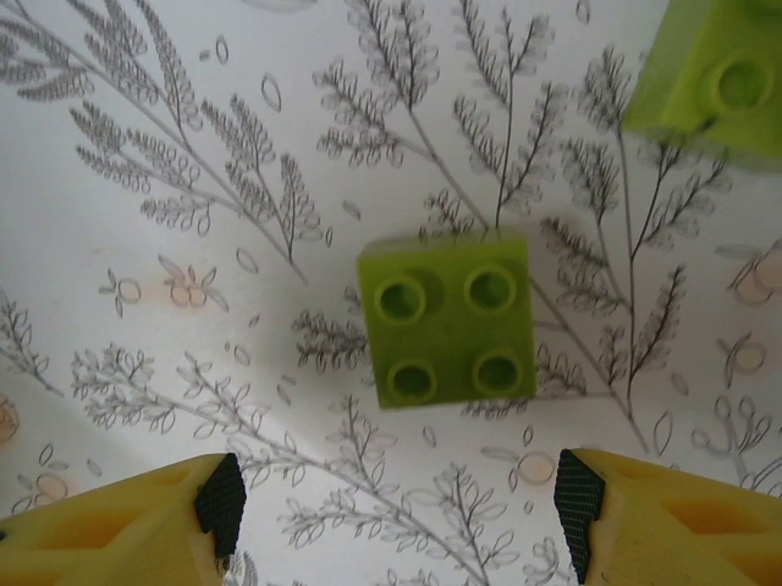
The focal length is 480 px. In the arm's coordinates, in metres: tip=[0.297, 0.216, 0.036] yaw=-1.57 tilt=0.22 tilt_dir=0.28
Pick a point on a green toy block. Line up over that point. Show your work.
Green toy block: at (446, 298)
Where the gripper would land: (405, 414)
Error right in the picture ≈ 0.009 m
Error up in the picture ≈ 0.034 m
Picture right, in the arm's axes = (cos(yaw), sin(yaw)) = (cos(-1.57), sin(-1.57)) = (0.001, -1.000)
Picture up, in the arm's axes = (-sin(yaw), cos(yaw)) = (1.000, 0.001)
Move = error right × picture right + error up × picture up = 0.009 × (0.001, -1.000) + 0.034 × (1.000, 0.001) = (0.034, -0.009) m
Target = tip + move = (0.297, 0.216) + (0.034, -0.009) = (0.331, 0.207) m
Length of the move = √(0.034² + (-0.009)²) = 0.035 m
Lined up before moving (within 0.02 m)? 0.035 ≥ 0.02, so no
